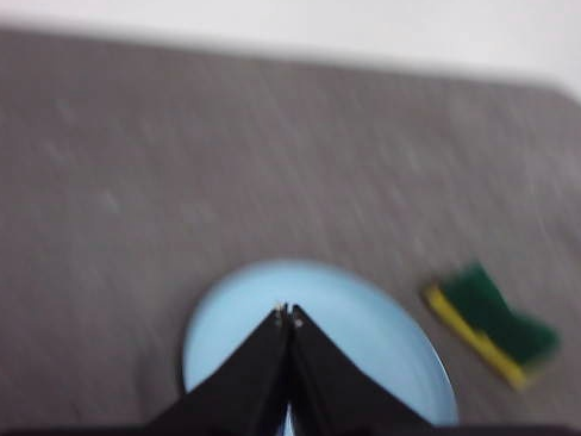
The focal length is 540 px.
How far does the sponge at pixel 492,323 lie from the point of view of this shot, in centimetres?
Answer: It's about 48.6cm away.
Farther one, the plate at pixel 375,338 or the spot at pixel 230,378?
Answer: Probably the plate at pixel 375,338.
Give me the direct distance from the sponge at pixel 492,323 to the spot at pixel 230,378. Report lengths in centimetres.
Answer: I get 44.1cm.
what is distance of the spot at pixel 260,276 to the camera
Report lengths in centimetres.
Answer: About 43.3cm from the camera.
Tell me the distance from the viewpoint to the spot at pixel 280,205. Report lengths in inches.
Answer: The camera is 21.5in from the spot at pixel 280,205.
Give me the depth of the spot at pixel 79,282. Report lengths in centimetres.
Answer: It's 40.6cm away.
